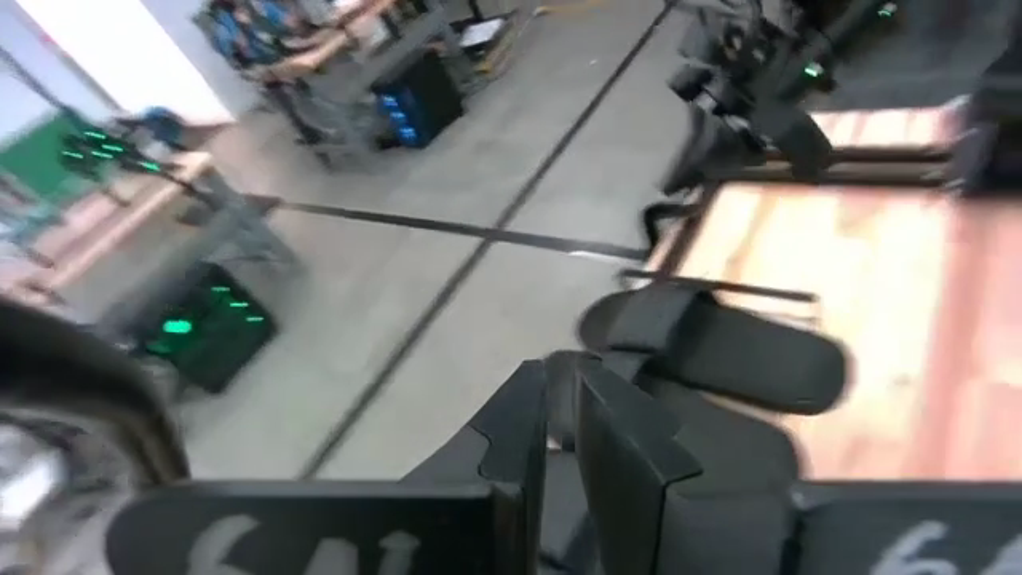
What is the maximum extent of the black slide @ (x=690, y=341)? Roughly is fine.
~25 centimeters
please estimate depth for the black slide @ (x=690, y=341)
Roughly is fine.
~50 centimeters
